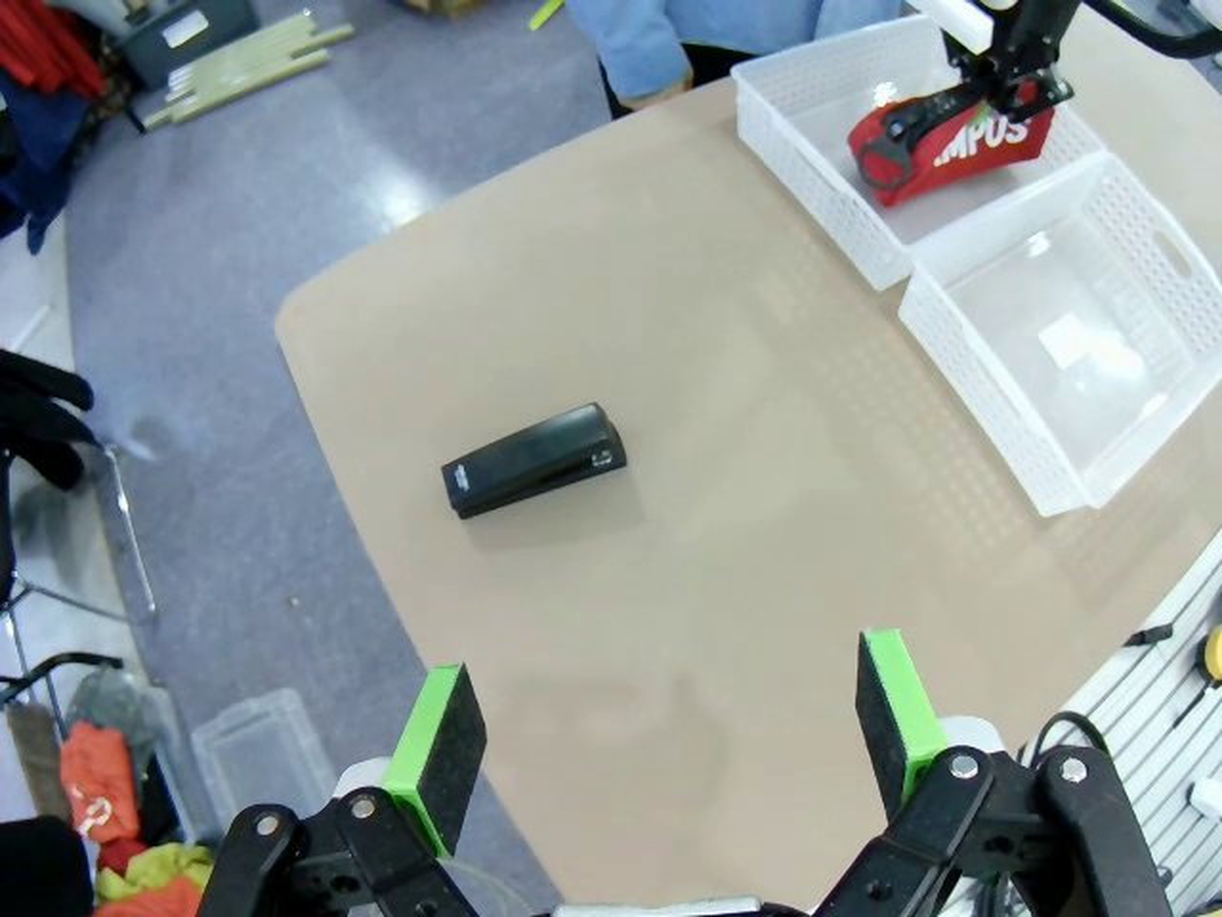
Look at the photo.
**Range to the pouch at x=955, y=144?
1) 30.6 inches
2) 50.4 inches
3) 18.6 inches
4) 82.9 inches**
3)

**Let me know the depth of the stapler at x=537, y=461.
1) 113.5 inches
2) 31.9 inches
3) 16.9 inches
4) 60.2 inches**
3)

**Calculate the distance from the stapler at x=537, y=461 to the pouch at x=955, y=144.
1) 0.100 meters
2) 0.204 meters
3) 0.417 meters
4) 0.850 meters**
3)

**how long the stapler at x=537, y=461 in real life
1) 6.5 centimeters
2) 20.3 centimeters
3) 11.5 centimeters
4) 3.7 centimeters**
3)

